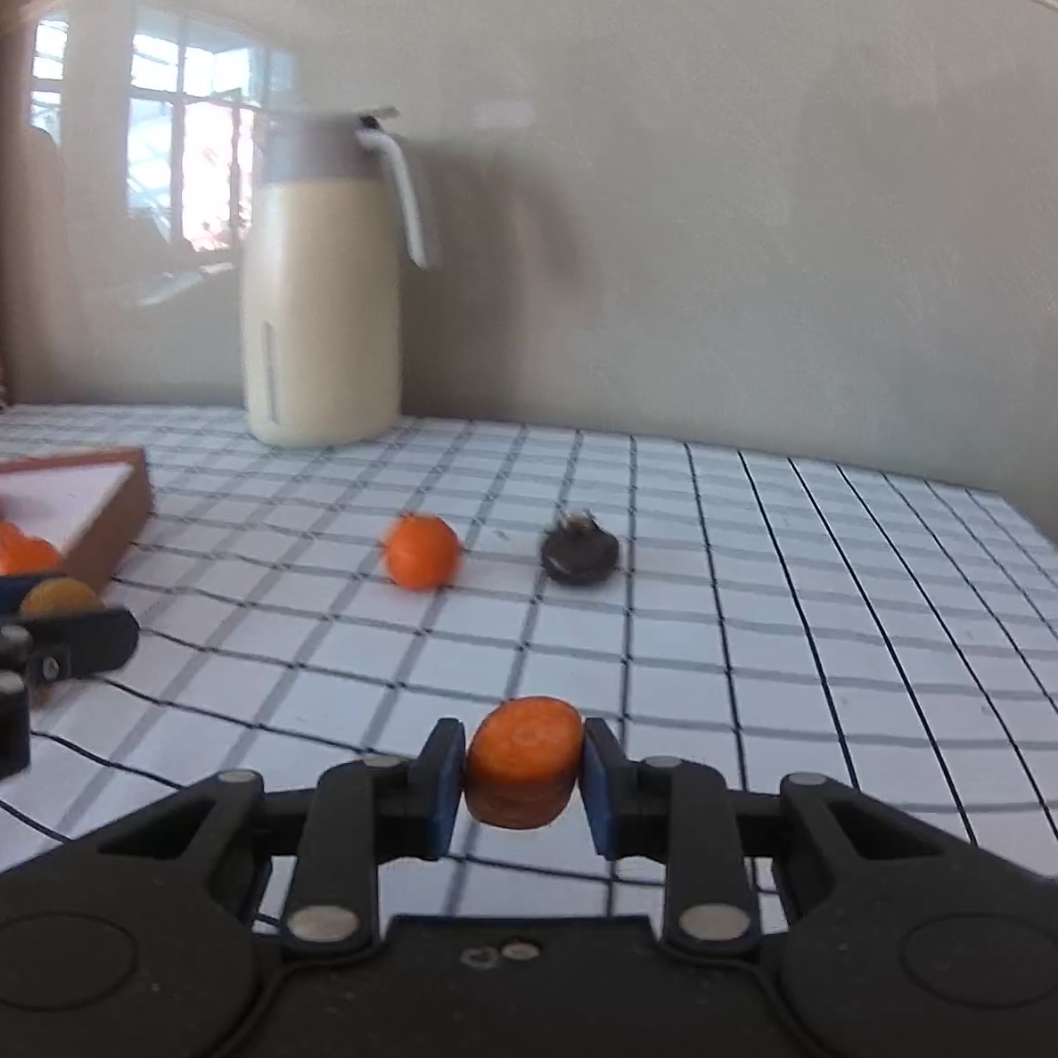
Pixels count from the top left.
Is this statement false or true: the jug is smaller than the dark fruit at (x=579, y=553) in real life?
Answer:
false
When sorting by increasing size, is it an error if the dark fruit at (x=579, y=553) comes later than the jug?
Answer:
yes
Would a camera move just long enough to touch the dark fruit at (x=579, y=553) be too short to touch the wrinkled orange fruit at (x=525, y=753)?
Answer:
no
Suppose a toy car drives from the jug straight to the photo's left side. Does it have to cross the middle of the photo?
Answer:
no
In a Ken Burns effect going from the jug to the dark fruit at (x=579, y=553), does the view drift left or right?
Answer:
right
